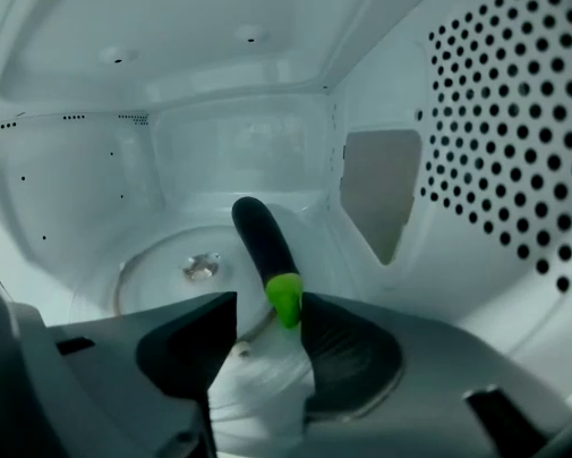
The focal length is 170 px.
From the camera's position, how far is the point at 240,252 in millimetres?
171

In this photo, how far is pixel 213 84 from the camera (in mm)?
148

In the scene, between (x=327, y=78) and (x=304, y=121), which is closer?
(x=327, y=78)

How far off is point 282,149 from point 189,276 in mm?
199

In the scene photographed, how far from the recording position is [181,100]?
0.550ft

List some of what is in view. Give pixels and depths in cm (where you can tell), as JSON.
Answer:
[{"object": "glass turntable", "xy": [168, 263]}, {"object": "dark aubergine", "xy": [259, 240], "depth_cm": 13.9}]

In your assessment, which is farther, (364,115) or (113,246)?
(113,246)

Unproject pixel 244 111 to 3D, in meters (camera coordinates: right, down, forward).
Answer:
(-0.055, -0.160, 0.197)

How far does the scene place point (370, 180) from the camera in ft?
0.353

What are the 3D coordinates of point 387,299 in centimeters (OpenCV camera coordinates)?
(5.5, 3.9, 8.4)

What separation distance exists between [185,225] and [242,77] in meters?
0.204

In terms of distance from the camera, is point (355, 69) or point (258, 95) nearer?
point (355, 69)

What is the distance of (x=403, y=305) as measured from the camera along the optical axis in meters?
0.071

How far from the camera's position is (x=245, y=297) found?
126 millimetres

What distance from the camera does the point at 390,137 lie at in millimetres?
79

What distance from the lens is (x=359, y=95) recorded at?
10.6 centimetres

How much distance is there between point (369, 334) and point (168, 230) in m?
0.243

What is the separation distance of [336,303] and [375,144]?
9.6 cm
